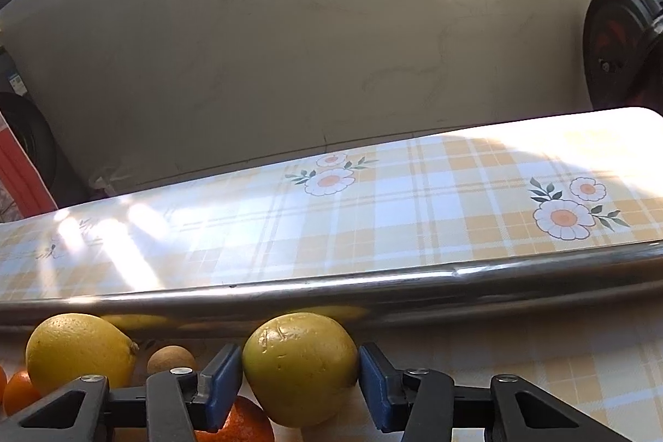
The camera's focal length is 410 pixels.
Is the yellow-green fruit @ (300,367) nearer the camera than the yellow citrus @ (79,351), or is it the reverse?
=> The yellow-green fruit is closer to the camera.
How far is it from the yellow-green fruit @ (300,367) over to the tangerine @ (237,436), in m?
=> I get 0.040 m.
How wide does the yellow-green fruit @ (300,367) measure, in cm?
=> My estimate is 3.7 cm.
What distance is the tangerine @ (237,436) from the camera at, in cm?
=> Maybe 13.7 cm.
